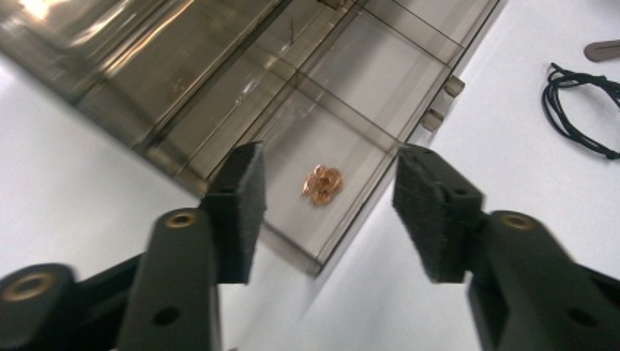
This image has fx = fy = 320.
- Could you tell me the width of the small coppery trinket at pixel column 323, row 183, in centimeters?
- About 2.1 cm
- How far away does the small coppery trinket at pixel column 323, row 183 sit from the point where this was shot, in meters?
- About 0.170 m
